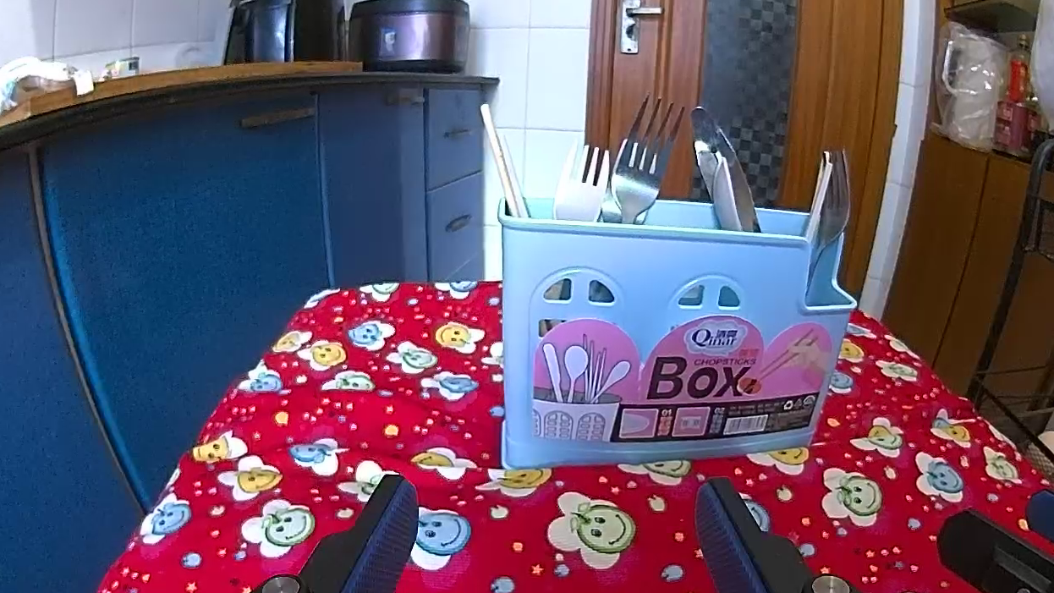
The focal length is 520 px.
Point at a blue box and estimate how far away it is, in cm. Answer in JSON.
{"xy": [720, 346], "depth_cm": 24.0}
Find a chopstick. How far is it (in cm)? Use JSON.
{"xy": [503, 163], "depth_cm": 26.0}
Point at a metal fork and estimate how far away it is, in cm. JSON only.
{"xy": [645, 156], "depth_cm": 27.1}
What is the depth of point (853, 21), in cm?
105.2
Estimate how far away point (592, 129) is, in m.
1.350
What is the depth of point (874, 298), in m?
1.373
